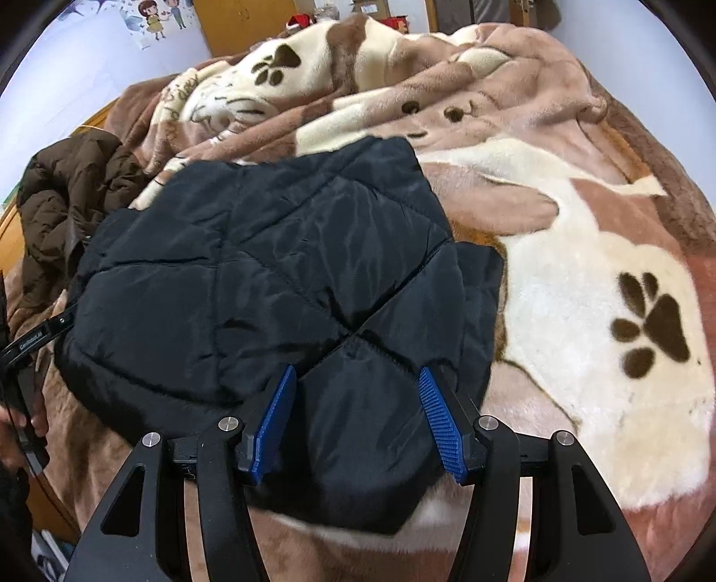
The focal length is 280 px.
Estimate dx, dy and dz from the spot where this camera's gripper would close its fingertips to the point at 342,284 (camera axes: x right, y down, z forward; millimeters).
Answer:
(-8, -45, 4)

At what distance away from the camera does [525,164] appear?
0.877 feet

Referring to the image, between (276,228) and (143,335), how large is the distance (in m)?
0.10

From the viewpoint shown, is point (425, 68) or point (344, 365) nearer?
point (344, 365)

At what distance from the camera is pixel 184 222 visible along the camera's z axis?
6.42 inches

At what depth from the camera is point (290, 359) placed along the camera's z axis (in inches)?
4.88

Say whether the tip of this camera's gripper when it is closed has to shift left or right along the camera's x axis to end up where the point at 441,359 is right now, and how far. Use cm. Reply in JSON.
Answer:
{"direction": "right", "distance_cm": 3.9}

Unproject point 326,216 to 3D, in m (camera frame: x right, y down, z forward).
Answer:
(-0.017, -0.048, 0.151)

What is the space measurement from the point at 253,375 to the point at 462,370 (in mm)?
106

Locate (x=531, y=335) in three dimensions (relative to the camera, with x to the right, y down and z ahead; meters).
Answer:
(0.138, 0.027, 0.184)

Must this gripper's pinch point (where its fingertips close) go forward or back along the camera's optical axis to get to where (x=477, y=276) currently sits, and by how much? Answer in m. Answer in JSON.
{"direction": "forward", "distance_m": 0.030}

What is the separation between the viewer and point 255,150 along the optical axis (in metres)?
0.44

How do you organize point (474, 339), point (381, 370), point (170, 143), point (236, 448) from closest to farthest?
point (236, 448) < point (381, 370) < point (474, 339) < point (170, 143)

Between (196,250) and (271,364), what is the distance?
0.289 ft

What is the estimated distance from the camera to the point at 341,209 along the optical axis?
0.501ft

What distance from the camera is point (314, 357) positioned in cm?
12.5

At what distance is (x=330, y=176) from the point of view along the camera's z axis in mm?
170

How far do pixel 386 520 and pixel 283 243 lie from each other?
6.15 inches

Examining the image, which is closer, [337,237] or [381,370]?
[381,370]

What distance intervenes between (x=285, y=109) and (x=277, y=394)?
56.1cm

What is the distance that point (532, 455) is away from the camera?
0.197 feet

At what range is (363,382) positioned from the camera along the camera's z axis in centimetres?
11.9

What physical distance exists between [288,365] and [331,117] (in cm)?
44.0

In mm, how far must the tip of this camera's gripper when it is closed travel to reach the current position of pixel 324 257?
62

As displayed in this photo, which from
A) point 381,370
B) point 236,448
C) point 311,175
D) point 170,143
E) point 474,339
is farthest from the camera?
point 170,143

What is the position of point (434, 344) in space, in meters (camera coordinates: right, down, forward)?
(0.037, 0.020, 0.124)

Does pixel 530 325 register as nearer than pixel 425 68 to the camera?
Yes
